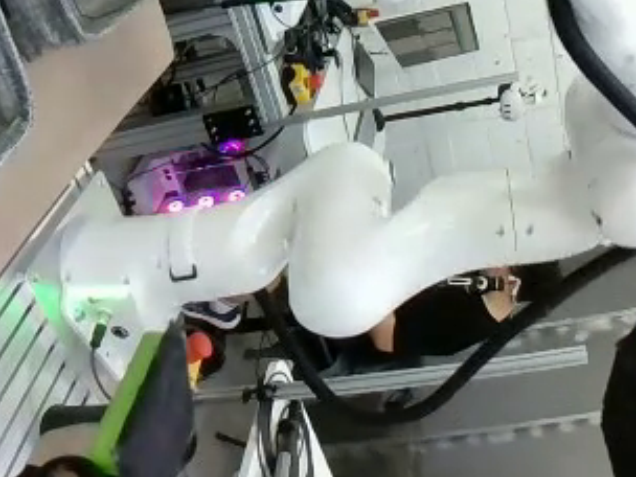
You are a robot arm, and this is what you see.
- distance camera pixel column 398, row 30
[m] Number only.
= 2.93
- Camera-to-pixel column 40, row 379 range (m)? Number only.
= 0.83
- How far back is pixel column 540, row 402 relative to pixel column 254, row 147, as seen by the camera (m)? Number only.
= 1.51
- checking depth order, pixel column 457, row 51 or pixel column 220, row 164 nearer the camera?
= pixel column 220, row 164
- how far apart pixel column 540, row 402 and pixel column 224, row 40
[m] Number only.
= 2.48
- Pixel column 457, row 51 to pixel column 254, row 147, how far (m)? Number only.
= 1.26
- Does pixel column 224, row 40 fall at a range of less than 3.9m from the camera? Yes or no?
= yes
